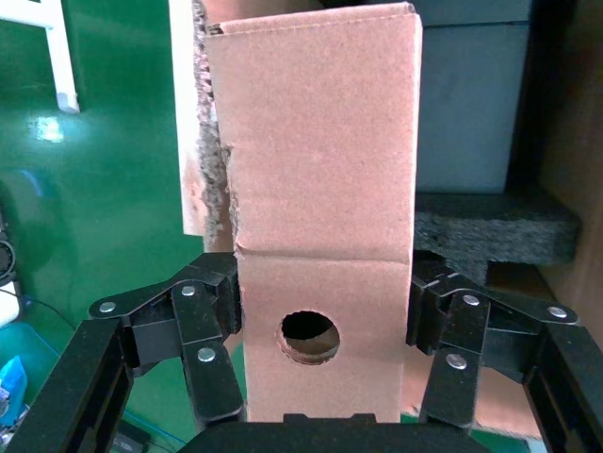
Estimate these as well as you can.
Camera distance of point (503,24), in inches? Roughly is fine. About 16 in.
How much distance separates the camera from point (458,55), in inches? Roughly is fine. About 17 in.
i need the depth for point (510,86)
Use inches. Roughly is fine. About 17 in.
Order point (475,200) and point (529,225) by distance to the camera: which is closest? Point (529,225).
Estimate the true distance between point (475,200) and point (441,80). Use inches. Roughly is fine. About 5 in.
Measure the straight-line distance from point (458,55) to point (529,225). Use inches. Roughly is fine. About 7 in.
